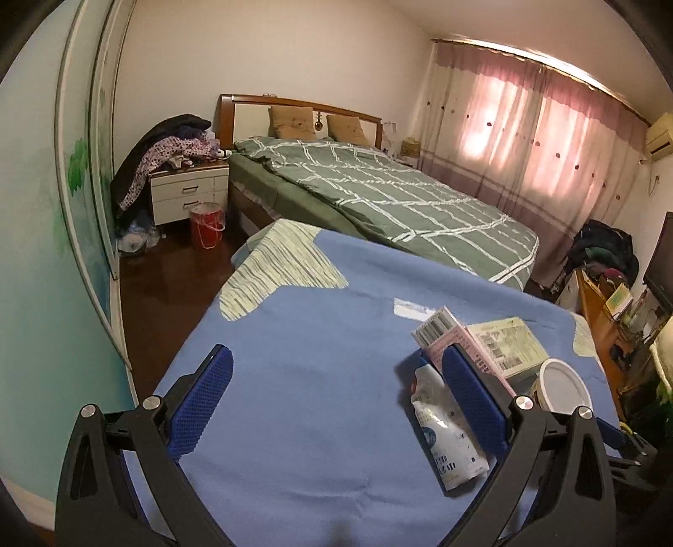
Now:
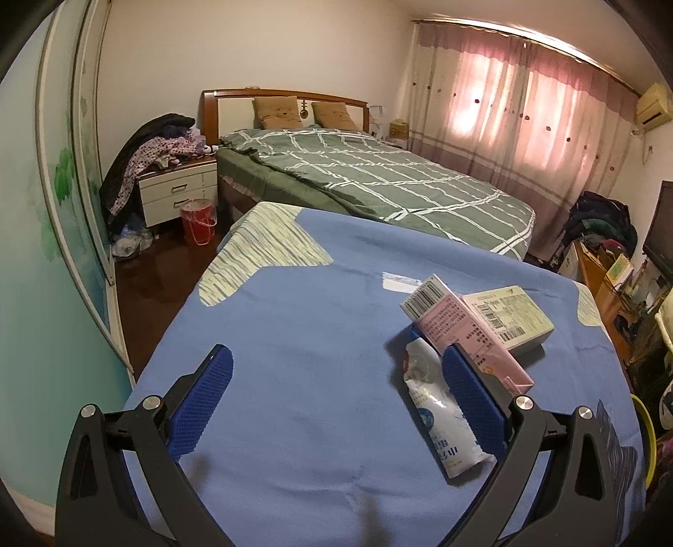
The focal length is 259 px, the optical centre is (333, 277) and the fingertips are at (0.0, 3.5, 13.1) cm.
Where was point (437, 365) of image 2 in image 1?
[441, 389]
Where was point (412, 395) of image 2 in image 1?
[417, 415]
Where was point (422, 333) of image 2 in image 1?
[430, 360]
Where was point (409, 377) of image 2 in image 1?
[416, 399]
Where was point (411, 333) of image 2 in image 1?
[420, 360]
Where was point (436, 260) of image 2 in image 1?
[444, 289]
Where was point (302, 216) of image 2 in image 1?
[320, 237]
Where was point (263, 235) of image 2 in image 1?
[282, 254]
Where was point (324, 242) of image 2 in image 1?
[340, 266]
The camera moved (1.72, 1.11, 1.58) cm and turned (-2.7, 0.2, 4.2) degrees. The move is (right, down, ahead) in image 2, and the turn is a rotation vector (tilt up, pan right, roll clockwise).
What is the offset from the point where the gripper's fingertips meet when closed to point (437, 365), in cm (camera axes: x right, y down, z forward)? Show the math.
Same point in image 1: (441, 389)
Lens distortion: too large to triangulate
Depth by eye ≈ 16.9 cm
Right of the camera ≈ 7.5 cm
Down from the camera ≈ 6.4 cm
Offset = (right, down, depth) − fingertips = (7.5, 6.4, 16.9) − (0.0, 3.5, 13.1) = (7.5, 2.9, 3.8) cm
Between the fingers? no
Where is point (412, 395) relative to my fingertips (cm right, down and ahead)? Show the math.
Same point in image 1: (417, 415)
Lens distortion: too large to triangulate
Depth by eye ≈ 16.8 cm
Right of the camera ≈ 5.7 cm
Down from the camera ≈ 8.6 cm
Offset = (right, down, depth) − fingertips = (5.7, 8.6, 16.8) − (0.0, 3.5, 13.1) = (5.7, 5.1, 3.7) cm
Between the fingers? no
